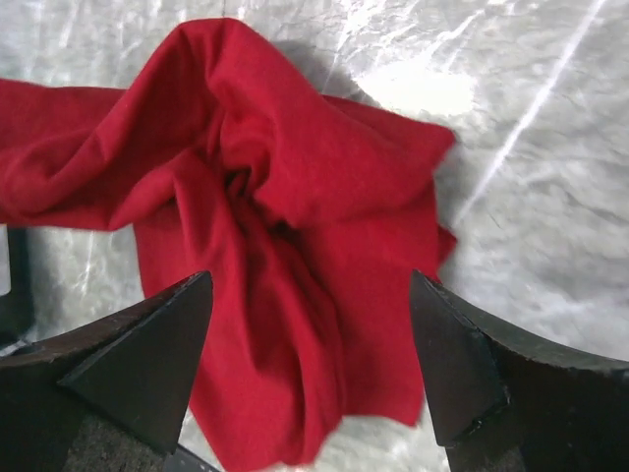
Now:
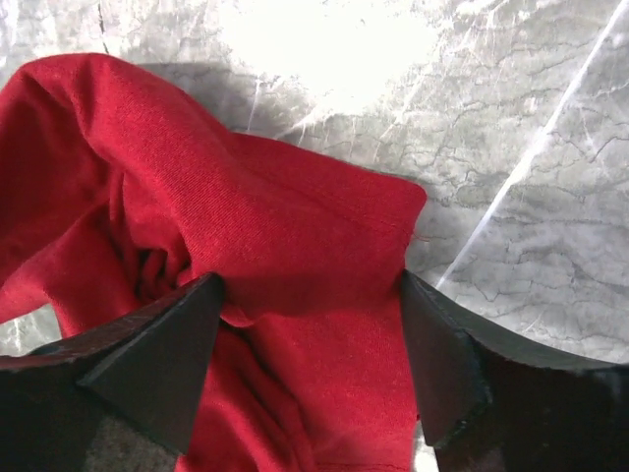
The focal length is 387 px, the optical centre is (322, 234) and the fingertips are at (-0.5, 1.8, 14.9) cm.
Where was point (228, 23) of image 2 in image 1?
[320, 12]
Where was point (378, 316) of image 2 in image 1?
[411, 229]
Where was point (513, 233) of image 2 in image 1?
[521, 169]
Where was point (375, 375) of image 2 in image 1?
[404, 284]
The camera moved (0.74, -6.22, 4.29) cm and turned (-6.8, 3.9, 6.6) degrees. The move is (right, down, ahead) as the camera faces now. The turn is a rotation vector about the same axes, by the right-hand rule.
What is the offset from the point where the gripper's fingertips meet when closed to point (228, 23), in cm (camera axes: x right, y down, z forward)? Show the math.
In image 1: (320, 12)
Lens distortion: small
Corrected for the turn = (320, 12) rotated by (6.8, -3.9, -6.6) degrees = (262, -52)
Shift in y = -52 - 23 = -75 px
Pixels from centre = -52 - 234 = -286 px
Depth = (focal length * move down - pixels from centre * move ahead) / shift = (387 * (-6.22) - (-286) * 4.29) / (-75) = (-2407.14 - (-1226.94)) / (-75) = -1180.2 / (-75) = 15.7 cm
Right of the camera: about -3.9 cm
Down from the camera: about -8.7 cm
From the fingertips = (right, down, depth) - fingertips = (-3.9, -8.7, 15.7) - (-0.5, 1.8, 14.9) = (-3.4, -10.5, 0.8) cm
Between the fingers? no
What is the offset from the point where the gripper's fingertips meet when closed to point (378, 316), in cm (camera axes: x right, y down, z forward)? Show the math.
In image 1: (411, 229)
Lens distortion: small
Corrected for the turn = (411, 229) rotated by (6.8, -3.9, -6.6) degrees = (381, 175)
Shift in y = 175 - 316 = -141 px
Pixels from centre = 175 - 234 = -59 px
Depth = (focal length * move down - pixels from centre * move ahead) / shift = (387 * (-6.22) - (-59) * 4.29) / (-141) = (-2407.14 - (-253.11)) / (-141) = -2154.03 / (-141) = 15.3 cm
Right of the camera = (x - centre x) * depth / focal length = (378 - 322) * 15.3 / 387 = 2.2 cm
Down from the camera = (y - centre y) * depth / focal length = (316 - 234) * 15.3 / 387 = 3.2 cm
From the fingertips = (right, down, depth) - fingertips = (2.2, 3.2, 15.3) - (-0.5, 1.8, 14.9) = (2.7, 1.4, 0.4) cm
Between the fingers? maybe
